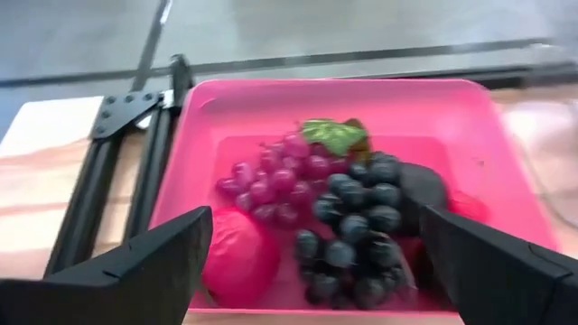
Using camera axes x forward, y left, z up, what displacement in cm would take the gripper's fingertips to the green leaf?
(12.9, -2.4, 4.3)
